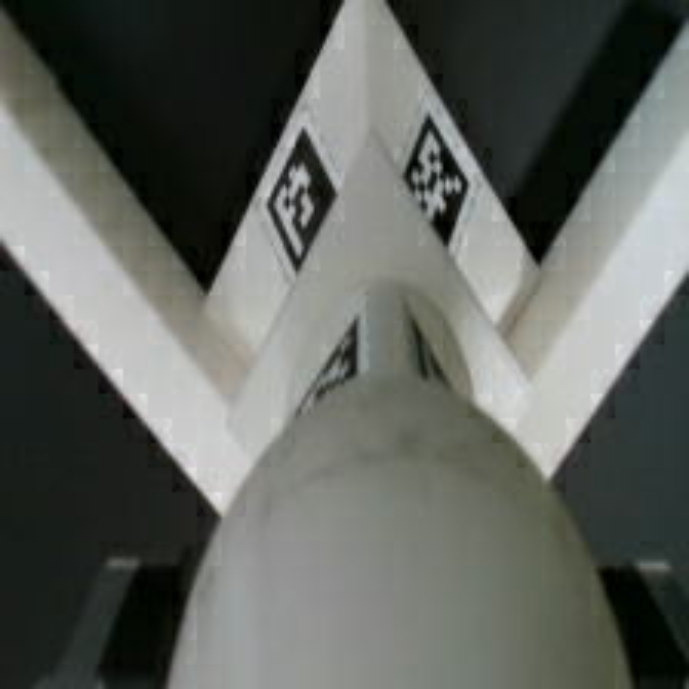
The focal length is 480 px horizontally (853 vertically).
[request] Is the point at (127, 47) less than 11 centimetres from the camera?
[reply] No
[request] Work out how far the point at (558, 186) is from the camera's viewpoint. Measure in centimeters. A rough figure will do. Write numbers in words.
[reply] Eighteen centimetres
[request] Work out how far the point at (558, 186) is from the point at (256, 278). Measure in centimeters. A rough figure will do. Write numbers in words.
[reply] Eleven centimetres
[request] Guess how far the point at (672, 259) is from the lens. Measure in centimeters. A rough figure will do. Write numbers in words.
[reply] Fifteen centimetres
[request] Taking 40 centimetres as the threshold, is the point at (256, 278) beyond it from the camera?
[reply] No
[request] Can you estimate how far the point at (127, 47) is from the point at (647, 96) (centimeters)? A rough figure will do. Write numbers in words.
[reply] Eighteen centimetres
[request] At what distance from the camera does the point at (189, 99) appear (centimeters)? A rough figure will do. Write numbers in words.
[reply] Seventeen centimetres
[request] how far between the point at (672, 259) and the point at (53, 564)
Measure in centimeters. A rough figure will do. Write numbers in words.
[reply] Twenty-four centimetres
